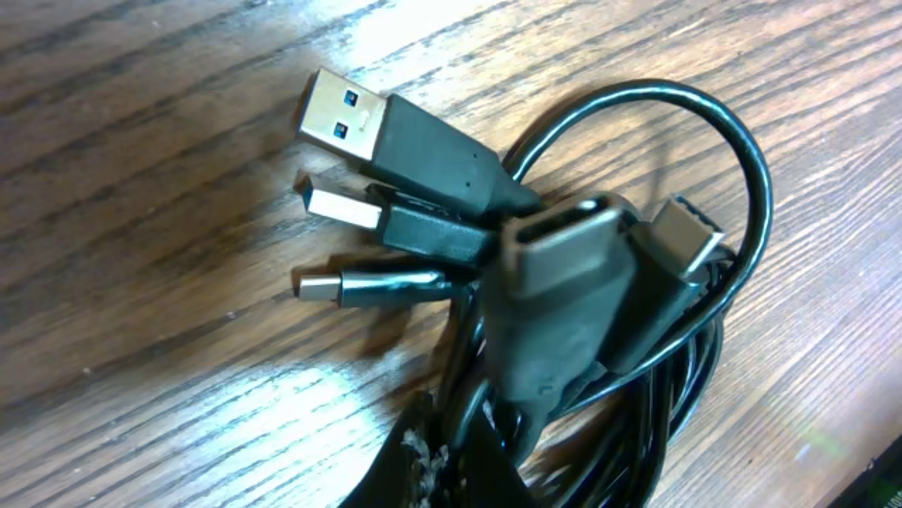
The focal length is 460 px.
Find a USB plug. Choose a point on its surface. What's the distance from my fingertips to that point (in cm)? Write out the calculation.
Where the fingertips would meet: at (448, 417), depth ~ 9.5 cm
USB plug: at (412, 150), depth ~ 8.0 cm
Forward = object depth - fingertip depth = 8.0 - 9.5 = -1.5 cm
Right of the fingertips ~ -0.6 cm
Down from the fingertips ~ -5.2 cm
Straight-line distance = sqrt(forward**2 + right**2 + down**2) = sqrt((-1.5)**2 + (-0.6)**2 + (-5.2)**2) = 5.4 cm
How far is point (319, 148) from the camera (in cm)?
8.3
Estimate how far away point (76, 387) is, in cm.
7.9
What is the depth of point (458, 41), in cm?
8.8
